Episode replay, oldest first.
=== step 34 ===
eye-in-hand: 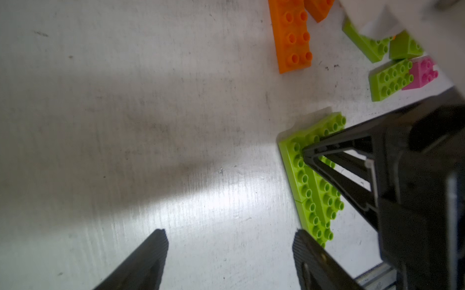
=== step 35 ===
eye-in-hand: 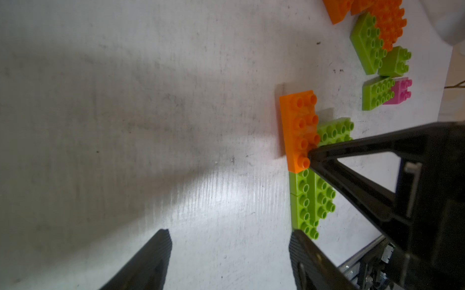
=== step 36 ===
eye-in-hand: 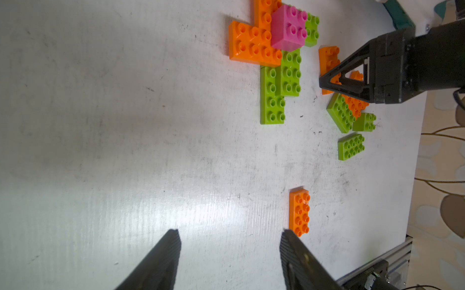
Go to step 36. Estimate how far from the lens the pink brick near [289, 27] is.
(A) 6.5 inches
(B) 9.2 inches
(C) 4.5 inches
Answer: A
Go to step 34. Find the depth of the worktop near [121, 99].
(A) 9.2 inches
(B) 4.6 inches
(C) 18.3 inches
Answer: B
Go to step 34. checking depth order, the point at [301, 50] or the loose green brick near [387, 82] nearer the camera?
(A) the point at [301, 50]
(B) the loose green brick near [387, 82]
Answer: A
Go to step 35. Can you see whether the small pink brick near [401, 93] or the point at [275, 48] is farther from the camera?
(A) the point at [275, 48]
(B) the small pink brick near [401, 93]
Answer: B
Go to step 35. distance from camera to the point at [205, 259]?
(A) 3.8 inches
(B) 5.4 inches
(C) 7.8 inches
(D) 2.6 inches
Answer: B
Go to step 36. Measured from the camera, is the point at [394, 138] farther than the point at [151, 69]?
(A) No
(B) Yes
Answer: B
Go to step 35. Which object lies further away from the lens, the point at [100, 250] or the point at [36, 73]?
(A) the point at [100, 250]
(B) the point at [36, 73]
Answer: A
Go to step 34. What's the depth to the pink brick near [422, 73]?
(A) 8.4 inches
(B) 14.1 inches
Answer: A
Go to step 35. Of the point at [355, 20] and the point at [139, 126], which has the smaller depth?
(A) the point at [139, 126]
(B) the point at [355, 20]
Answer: A
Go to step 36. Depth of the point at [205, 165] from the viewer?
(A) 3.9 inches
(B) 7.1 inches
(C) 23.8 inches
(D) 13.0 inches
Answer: B
